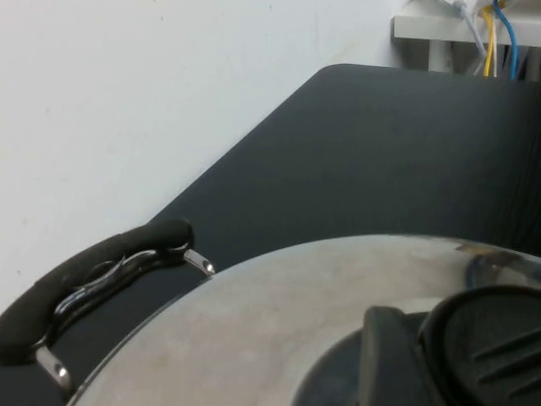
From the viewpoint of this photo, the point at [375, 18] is 762 mm away.
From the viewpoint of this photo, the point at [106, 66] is 438 mm away.
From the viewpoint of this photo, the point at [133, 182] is 487 mm away.
